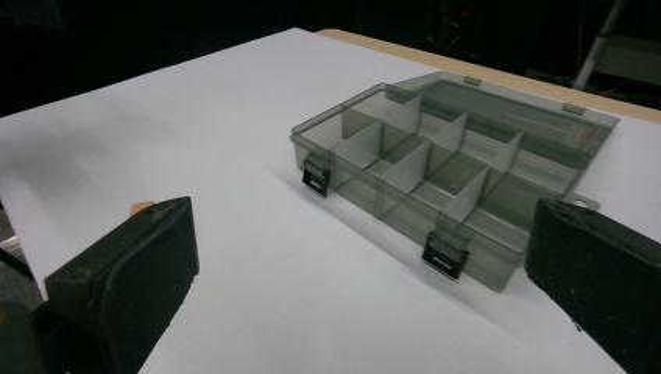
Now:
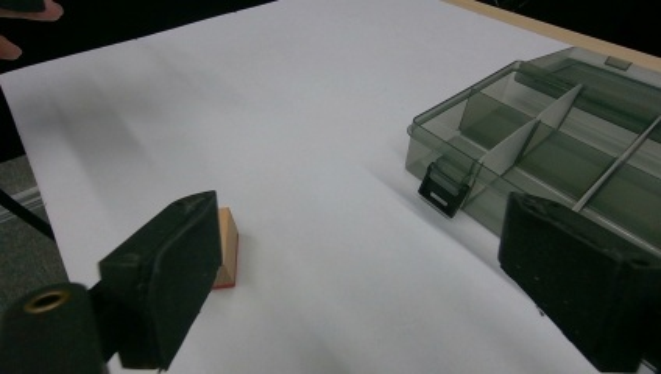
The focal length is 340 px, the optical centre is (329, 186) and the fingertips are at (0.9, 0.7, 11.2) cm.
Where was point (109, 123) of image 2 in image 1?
[64, 162]
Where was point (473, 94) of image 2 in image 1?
[344, 109]
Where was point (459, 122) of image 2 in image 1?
[340, 132]
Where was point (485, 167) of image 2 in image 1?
[337, 156]
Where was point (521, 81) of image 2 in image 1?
[389, 98]
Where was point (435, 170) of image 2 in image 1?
[308, 163]
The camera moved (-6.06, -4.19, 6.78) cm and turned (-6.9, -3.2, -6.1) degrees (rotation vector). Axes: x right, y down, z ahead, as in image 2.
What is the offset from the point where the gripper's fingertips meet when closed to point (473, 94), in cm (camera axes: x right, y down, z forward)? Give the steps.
In image 1: (344, 109)
Lens distortion: small
Corrected for the turn = (344, 109) rotated by (6.9, 3.2, 6.1) degrees = (375, 67)
Shift in x = 375 − 473 = -98 px
Pixels from centre = 375 − 329 = 46 px
Depth = (focal length × move right − pixels from centre × move ahead) / shift = (340 × (-6.06) − 46 × 6.78) / (-98) = (-2060.4 − 311.88) / (-98) = -2372.28 / (-98) = 24.2 cm
Right of the camera = (x − centre x) × depth / focal length = (473 − 329) × 24.2 / 340 = 10.2 cm
Down from the camera = (y − centre y) × depth / focal length = (94 − 186) × 24.2 / 340 = -6.5 cm
From the fingertips = (right, down, depth) − fingertips = (10.2, -6.5, 24.2) − (0.9, 0.7, 11.2) = (9.3, -7.2, 13.0) cm
Between the fingers? no
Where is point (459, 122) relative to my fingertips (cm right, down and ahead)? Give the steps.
In image 1: (340, 132)
Lens distortion: small
Corrected for the turn = (340, 132) rotated by (6.9, 3.2, 6.1) degrees = (368, 91)
Shift in x = 368 − 459 = -91 px
Pixels from centre = 368 − 329 = 39 px
Depth = (focal length × move right − pixels from centre × move ahead) / shift = (340 × (-6.06) − 39 × 6.78) / (-91) = (-2060.4 − 264.42) / (-91) = -2324.82 / (-91) = 25.5 cm
Right of the camera = (x − centre x) × depth / focal length = (459 − 329) × 25.5 / 340 = 9.8 cm
Down from the camera = (y − centre y) × depth / focal length = (122 − 186) × 25.5 / 340 = -4.8 cm
From the fingertips = (right, down, depth) − fingertips = (9.8, -4.8, 25.5) − (0.9, 0.7, 11.2) = (8.9, -5.5, 14.3) cm
Between the fingers? no
